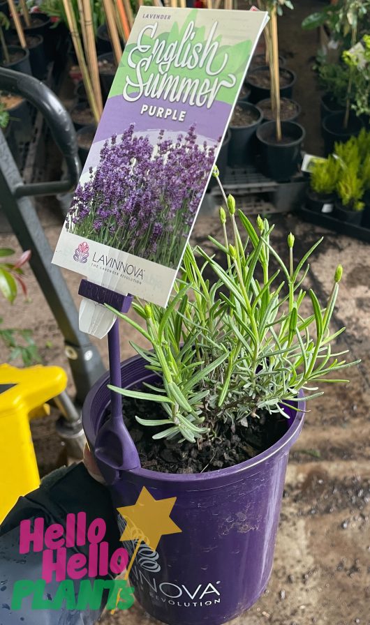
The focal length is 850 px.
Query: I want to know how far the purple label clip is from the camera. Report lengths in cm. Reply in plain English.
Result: Its depth is about 49.8 centimeters.
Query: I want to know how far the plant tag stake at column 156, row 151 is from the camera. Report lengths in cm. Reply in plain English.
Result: Its depth is about 48.4 centimeters.
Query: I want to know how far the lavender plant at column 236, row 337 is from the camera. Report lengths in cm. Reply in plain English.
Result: Its depth is about 58.2 centimeters.
